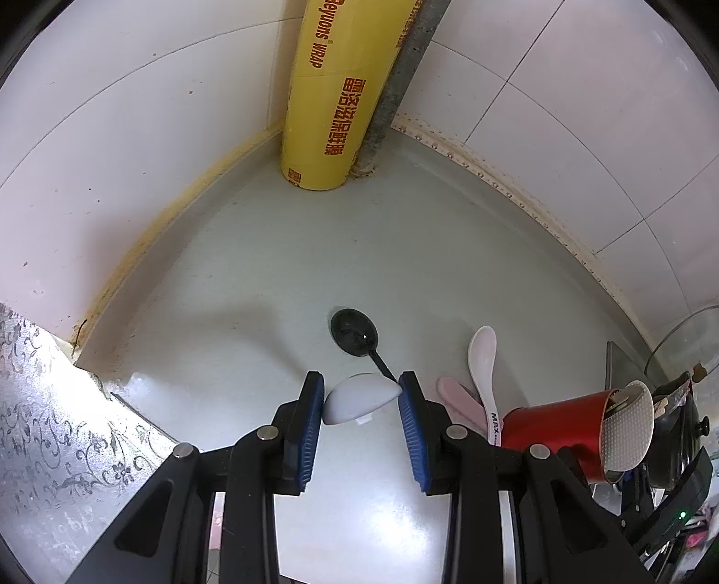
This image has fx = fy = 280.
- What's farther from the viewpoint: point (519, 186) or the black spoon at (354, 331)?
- point (519, 186)
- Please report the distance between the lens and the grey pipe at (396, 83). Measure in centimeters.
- 23.2 centimeters
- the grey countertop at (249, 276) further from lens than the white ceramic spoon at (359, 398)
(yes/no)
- yes
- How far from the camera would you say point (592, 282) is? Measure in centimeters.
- 38.4 centimeters
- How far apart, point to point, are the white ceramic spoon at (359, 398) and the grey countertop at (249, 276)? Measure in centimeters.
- 19.0 centimeters
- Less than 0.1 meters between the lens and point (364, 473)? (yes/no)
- no
